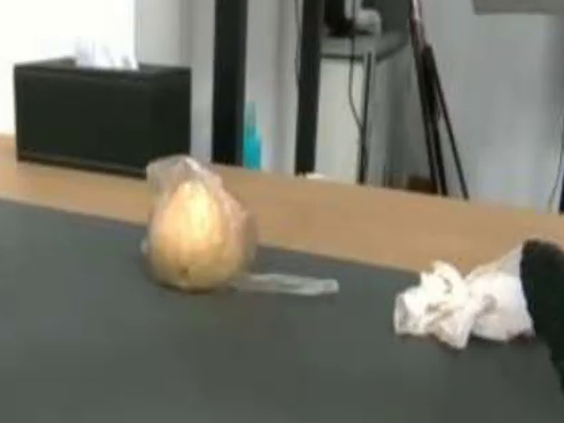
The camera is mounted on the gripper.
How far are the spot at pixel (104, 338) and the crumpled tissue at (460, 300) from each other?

25 centimetres

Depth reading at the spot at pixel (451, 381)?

42 centimetres

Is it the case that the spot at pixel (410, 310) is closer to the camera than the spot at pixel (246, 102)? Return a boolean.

true

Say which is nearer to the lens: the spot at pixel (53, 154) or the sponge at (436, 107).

not found

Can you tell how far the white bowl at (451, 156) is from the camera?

no white bowl visible

